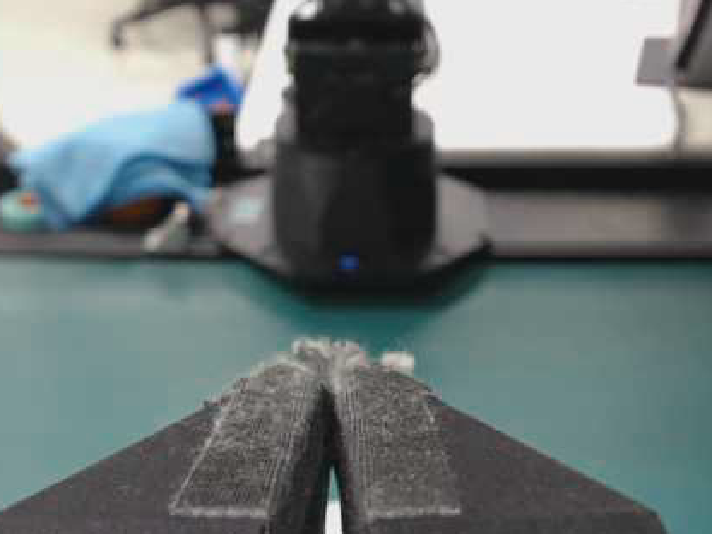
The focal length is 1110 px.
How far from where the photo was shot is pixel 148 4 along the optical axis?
3.808 meters

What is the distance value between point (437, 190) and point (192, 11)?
11.090 ft

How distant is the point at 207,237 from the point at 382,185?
0.506ft

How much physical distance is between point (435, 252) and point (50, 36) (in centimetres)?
323.9

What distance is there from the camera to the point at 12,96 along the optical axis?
3.220 meters

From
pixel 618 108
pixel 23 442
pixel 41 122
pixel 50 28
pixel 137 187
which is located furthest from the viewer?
pixel 50 28

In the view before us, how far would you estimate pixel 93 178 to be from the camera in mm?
864

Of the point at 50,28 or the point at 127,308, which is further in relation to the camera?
the point at 50,28

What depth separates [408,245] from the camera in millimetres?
806

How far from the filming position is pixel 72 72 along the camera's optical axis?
3414mm

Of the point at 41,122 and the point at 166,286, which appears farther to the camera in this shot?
the point at 41,122

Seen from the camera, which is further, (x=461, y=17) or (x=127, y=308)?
(x=461, y=17)

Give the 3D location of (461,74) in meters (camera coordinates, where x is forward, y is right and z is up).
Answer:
(1.240, 0.116, 0.211)

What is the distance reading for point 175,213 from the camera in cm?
85.0

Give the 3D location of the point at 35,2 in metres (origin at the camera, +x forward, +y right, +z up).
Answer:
(4.148, -1.178, 0.968)

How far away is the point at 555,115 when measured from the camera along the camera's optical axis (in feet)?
3.707

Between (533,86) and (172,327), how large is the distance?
608 millimetres

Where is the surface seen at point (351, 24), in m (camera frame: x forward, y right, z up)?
(0.721, -0.003, 0.154)

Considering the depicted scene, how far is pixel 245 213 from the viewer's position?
859mm

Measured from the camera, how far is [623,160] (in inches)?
39.24

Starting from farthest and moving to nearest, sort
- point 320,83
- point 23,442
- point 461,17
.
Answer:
point 461,17, point 320,83, point 23,442

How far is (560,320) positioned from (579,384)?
0.079 m

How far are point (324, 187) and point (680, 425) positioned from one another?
0.288 m
